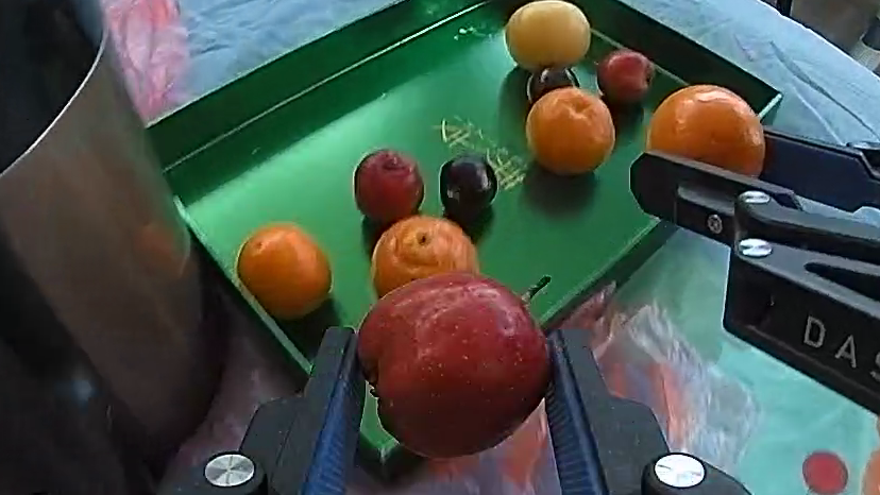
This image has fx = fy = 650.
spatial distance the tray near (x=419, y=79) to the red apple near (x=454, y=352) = 31cm
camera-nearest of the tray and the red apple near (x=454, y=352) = the red apple
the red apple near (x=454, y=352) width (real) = 3cm
